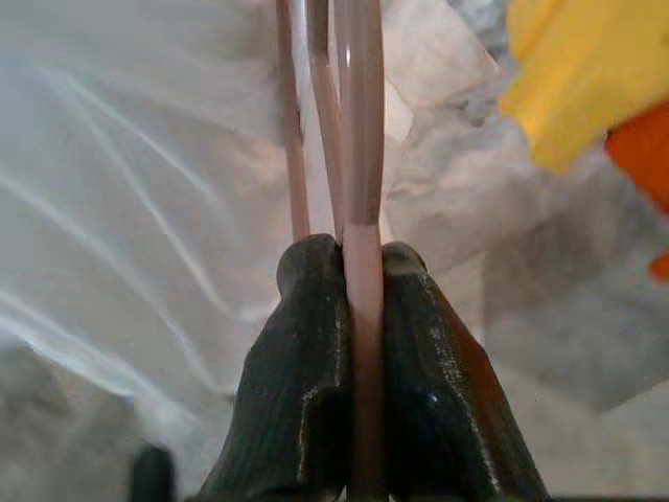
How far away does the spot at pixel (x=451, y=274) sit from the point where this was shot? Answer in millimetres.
743 mm.
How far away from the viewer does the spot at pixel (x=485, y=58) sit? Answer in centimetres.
87 cm.
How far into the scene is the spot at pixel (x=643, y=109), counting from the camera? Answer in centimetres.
53 cm.
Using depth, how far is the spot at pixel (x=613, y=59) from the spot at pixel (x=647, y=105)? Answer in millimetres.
75 mm.
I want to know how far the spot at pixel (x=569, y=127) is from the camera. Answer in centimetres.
61 cm.
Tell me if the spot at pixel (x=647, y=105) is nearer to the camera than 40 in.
Yes.
